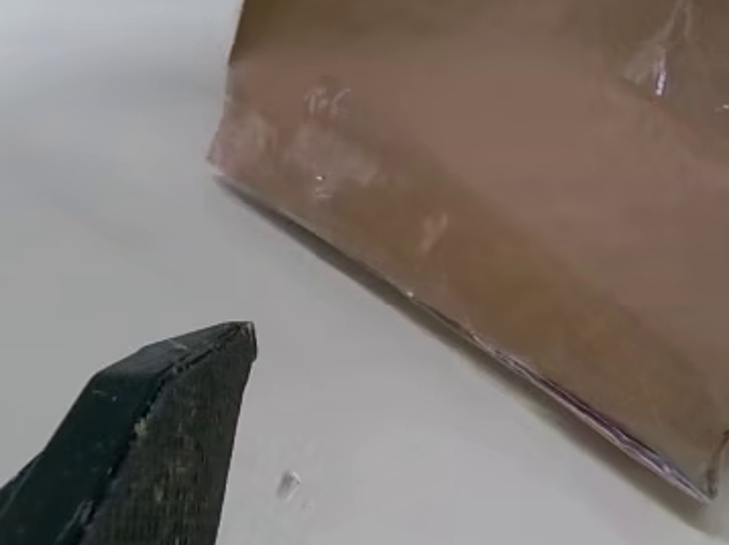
nearer item, the spot at pixel (432, 367) vs the spot at pixel (630, 539): The spot at pixel (630, 539).
the spot at pixel (721, 375) depth from viewpoint: 195 millimetres.
closest between the spot at pixel (316, 196) and the spot at pixel (451, 80): The spot at pixel (451, 80).
